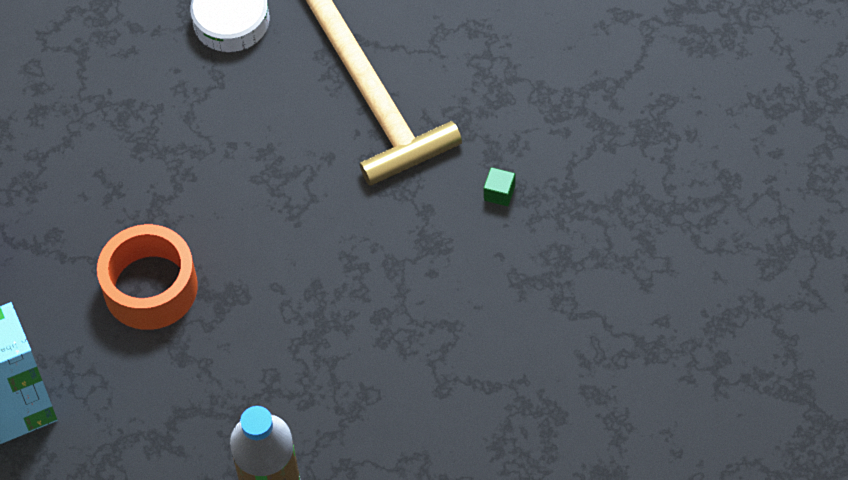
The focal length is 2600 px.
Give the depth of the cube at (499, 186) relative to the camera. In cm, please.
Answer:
275 centimeters
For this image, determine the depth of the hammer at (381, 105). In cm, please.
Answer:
281 centimeters
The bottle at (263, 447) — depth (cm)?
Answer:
250 centimeters
